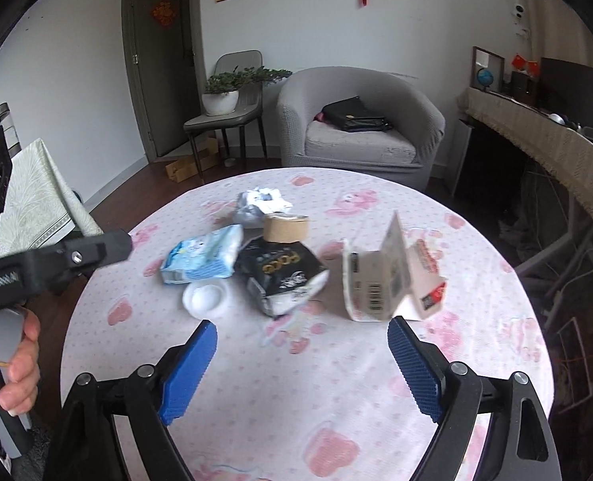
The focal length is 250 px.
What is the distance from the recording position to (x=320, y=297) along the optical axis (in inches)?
7.57

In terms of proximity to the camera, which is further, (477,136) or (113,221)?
(113,221)

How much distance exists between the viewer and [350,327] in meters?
0.17

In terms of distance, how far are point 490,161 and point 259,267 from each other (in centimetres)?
149.6

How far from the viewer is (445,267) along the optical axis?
207 mm

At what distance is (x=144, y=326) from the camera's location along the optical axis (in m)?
0.17

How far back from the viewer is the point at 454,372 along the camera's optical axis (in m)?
0.06

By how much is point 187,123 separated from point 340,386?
1.50m

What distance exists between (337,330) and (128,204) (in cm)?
178.7

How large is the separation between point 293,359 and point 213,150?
70.96 inches

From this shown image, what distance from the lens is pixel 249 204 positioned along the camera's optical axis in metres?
0.23

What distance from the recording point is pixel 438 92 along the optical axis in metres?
1.12

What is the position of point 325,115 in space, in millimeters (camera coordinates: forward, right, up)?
(1186, 154, 672)

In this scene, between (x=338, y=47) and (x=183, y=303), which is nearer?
(x=183, y=303)

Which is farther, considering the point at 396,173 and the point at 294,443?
the point at 396,173

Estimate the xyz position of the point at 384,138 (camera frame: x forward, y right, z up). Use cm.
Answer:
(97.2, 38.7, 46.1)

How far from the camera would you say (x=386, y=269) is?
0.19 metres

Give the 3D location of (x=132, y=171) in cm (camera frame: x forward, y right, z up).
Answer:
(185.1, -153.5, 66.3)

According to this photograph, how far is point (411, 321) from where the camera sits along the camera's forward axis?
0.17 m

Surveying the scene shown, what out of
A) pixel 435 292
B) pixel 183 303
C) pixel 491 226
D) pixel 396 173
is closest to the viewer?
pixel 435 292

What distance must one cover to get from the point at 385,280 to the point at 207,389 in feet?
0.52

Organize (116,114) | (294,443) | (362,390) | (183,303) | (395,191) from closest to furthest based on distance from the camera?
(294,443), (362,390), (183,303), (395,191), (116,114)

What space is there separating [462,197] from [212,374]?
1579 mm
